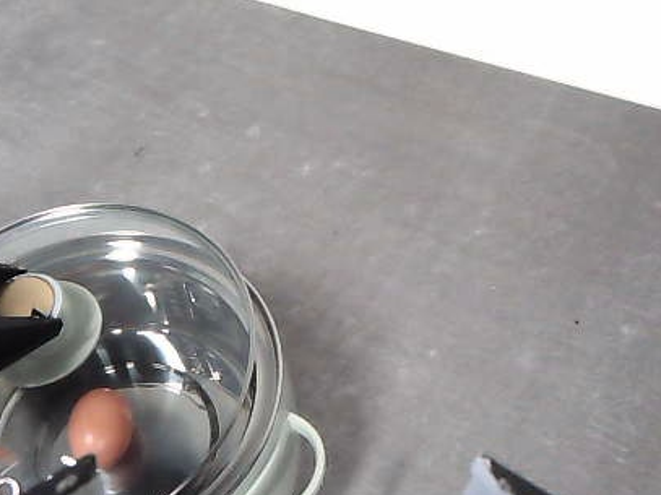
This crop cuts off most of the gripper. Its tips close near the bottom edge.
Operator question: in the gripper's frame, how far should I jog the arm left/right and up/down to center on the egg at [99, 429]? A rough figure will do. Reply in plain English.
The alignment correction needed for the egg at [99, 429] in the gripper frame is 12cm left and 16cm down.
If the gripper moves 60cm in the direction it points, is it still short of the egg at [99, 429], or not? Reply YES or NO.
NO
